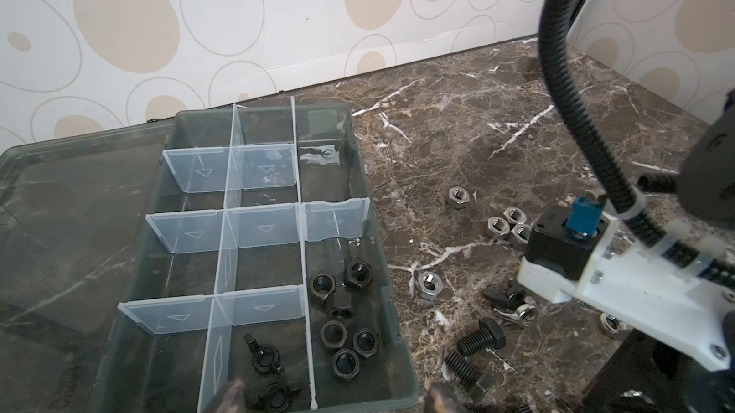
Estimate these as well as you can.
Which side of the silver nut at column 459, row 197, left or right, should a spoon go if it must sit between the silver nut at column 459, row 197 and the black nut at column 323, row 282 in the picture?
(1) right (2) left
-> 2
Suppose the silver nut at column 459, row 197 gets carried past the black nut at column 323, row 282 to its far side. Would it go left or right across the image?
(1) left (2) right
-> 1
